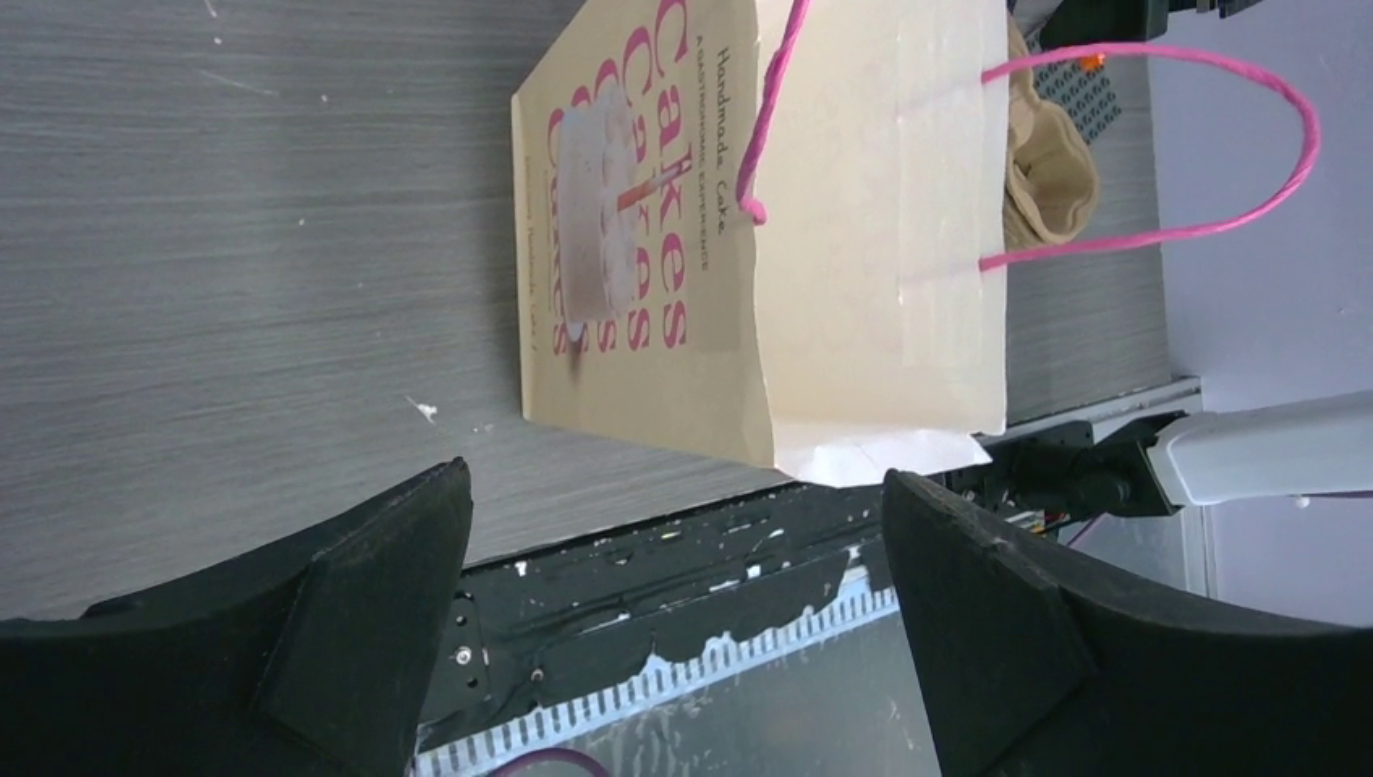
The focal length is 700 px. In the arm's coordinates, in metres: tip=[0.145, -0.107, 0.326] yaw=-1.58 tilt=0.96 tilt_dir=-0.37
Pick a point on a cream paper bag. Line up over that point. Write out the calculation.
Cream paper bag: pixel (654, 292)
Spot straight below the gripper: (447, 423)
Error right in the image: about 0.045 m
Error up in the image: about 0.056 m
Image right, in the arm's axes = (cos(yaw), sin(yaw)) = (cos(-1.58), sin(-1.58)) = (-0.009, -1.000)
Image up, in the arm's axes = (-sin(yaw), cos(yaw)) = (1.000, -0.009)
Move = error right * image right + error up * image up = 0.045 * (-0.009, -1.000) + 0.056 * (1.000, -0.009) = (0.056, -0.046) m
Goal = tip + move = (0.145, -0.107) + (0.056, -0.046) = (0.201, -0.153) m
Distance to move = sqrt(0.056^2 + (-0.046)^2) = 0.072 m
Lined up before the move (within 0.02 m)? 0.072 >= 0.02, so no
